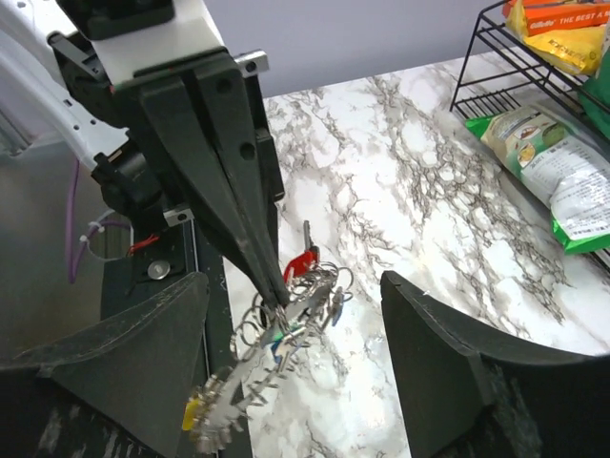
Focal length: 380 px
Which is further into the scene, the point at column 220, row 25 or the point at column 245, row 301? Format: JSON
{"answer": "point at column 220, row 25"}
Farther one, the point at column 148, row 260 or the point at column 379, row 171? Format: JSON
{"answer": "point at column 379, row 171"}
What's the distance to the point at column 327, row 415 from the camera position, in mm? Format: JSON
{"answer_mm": 395}
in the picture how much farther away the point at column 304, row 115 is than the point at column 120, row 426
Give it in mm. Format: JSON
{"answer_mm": 608}
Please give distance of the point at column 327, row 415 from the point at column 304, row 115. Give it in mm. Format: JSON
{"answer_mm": 502}
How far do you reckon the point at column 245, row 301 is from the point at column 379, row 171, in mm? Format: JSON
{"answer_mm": 293}
